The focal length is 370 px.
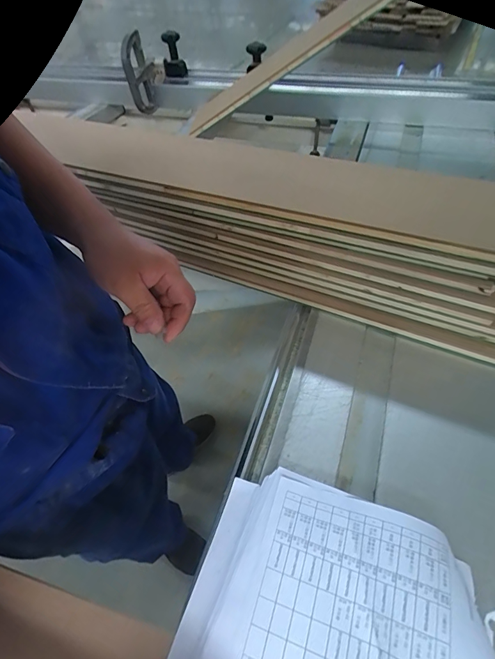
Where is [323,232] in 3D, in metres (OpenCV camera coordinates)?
(0.092, -0.118, 0.444)

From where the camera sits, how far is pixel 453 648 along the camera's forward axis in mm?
271

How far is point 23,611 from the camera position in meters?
0.330

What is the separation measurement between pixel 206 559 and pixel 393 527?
0.183 meters

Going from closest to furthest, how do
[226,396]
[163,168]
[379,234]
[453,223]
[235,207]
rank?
[379,234] < [235,207] < [453,223] < [163,168] < [226,396]

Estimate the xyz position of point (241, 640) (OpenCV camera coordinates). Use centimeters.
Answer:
(-0.5, 25.9, 30.5)

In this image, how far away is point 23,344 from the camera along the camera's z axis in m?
0.277

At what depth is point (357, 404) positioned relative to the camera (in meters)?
0.447

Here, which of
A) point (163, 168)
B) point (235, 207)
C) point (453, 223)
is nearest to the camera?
point (235, 207)

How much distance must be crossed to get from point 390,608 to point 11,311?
373 mm

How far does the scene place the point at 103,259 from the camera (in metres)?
0.355

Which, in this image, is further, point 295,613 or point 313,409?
point 313,409

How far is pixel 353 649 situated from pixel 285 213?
1.391 ft

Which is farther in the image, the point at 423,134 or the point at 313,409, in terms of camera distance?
the point at 423,134

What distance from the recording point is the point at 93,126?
1.134 metres

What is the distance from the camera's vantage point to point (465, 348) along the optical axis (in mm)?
469

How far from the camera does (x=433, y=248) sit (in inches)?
15.53

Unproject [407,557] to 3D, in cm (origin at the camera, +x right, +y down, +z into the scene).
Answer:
(13.4, 19.2, 30.9)

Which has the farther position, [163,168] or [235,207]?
[163,168]

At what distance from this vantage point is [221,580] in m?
0.350

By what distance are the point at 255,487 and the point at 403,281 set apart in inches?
11.75

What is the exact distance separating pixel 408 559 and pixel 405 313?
288 millimetres

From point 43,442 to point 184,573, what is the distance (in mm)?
935
